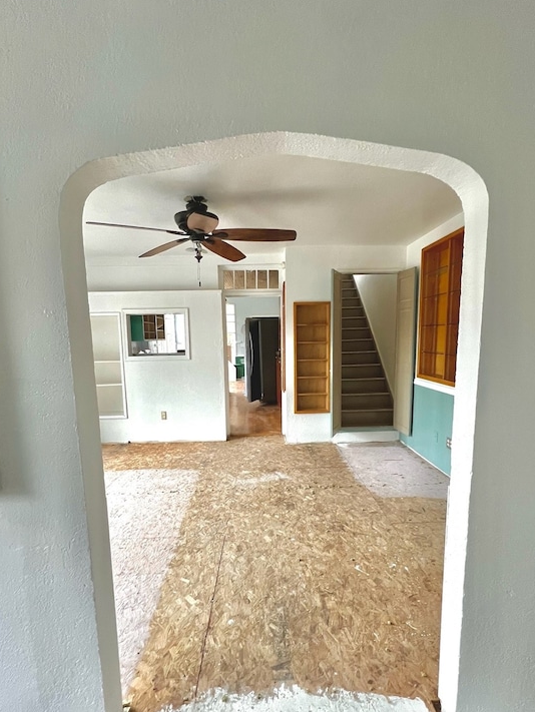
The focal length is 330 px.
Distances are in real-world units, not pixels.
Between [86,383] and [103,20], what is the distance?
3.17 ft

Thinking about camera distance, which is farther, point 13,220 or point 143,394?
point 143,394

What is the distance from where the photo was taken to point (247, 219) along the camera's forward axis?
3222 millimetres

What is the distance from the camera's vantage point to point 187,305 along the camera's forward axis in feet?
14.8

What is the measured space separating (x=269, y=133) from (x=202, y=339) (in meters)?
3.73

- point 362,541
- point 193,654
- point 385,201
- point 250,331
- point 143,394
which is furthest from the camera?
point 250,331

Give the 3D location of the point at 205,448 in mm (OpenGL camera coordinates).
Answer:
(-805, -1232, -4293)

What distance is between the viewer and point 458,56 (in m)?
0.96

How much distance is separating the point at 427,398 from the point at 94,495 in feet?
11.4

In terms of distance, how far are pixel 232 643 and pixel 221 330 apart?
356 cm

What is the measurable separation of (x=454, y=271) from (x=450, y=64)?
7.71ft

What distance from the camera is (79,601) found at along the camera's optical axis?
39.1 inches

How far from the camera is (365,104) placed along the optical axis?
96 cm

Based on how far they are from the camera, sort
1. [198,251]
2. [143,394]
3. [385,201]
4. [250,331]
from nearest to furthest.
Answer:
[385,201] < [198,251] < [143,394] < [250,331]

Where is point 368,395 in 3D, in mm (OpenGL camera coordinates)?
(1515, -618, -4977)

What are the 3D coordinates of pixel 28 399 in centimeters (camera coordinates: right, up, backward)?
(-69, -13, -96)

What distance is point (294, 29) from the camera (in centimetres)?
95

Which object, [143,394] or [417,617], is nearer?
[417,617]

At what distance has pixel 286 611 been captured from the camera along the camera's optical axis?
5.36 ft

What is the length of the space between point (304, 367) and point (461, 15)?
3612 millimetres

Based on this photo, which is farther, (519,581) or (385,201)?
(385,201)

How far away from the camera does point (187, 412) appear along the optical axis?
4.62 meters

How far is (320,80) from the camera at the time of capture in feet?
3.13
